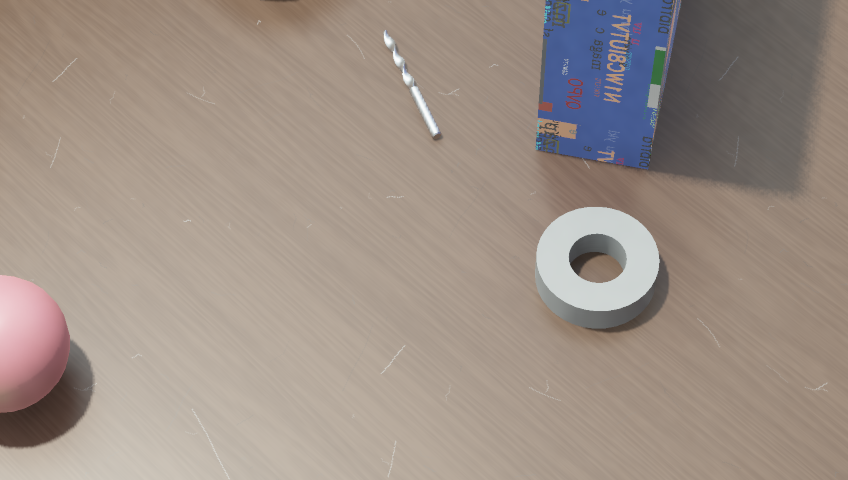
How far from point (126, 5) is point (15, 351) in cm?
28.5

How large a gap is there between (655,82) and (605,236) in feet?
0.298

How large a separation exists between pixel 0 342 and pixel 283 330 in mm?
161

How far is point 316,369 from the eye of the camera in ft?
3.730

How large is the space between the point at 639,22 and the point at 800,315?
0.191 meters

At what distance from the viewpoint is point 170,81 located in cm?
124.2

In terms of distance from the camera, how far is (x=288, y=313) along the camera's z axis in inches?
45.51

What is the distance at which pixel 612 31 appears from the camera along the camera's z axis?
1107mm

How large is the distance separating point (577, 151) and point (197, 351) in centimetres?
24.8

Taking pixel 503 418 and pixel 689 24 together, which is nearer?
pixel 503 418

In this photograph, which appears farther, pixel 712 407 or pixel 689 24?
pixel 689 24

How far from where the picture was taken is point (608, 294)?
3.737ft

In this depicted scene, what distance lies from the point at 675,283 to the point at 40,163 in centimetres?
37.2

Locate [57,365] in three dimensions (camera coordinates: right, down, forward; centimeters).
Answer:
(-19.2, 6.6, 109.2)

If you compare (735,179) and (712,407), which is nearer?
(712,407)

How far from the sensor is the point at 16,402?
3.570 feet

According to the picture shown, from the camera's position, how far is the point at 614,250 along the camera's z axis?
3.830 feet

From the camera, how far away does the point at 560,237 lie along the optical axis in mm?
1159

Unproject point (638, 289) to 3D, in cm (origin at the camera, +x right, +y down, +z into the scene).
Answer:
(11.7, 2.7, 114.1)

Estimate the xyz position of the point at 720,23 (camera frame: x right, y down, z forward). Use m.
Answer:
(0.179, -0.131, 1.263)

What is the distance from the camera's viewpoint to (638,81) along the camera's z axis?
3.733 feet
